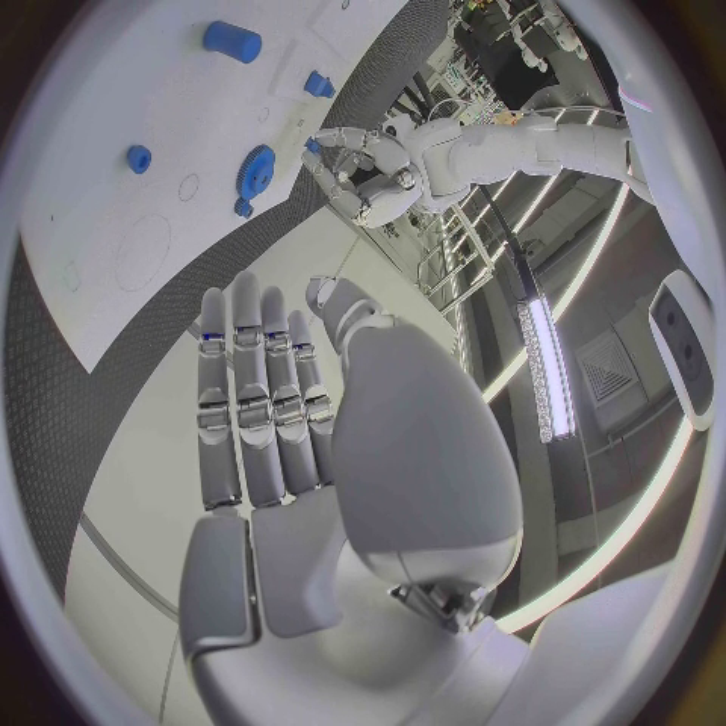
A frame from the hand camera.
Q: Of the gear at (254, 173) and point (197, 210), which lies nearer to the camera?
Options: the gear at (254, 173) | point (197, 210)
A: point (197, 210)
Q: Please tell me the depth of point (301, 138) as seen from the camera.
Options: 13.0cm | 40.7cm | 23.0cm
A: 23.0cm
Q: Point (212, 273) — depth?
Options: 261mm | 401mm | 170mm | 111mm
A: 261mm
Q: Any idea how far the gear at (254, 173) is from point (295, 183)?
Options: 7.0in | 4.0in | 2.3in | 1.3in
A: 7.0in
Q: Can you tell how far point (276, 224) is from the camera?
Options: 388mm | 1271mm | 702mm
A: 388mm
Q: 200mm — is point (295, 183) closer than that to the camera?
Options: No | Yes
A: No
